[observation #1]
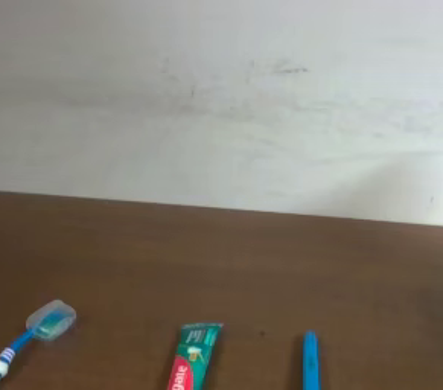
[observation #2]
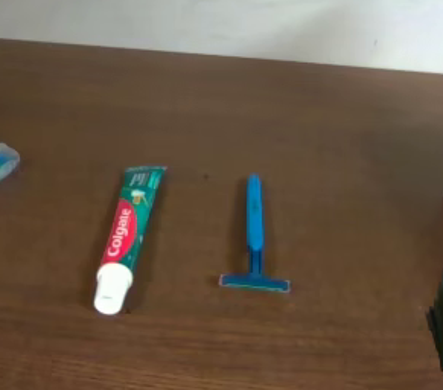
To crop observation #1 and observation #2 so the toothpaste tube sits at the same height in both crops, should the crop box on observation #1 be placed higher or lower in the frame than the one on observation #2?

Lower

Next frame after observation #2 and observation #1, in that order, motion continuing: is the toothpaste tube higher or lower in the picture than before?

Lower

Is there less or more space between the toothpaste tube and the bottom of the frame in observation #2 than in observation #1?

More

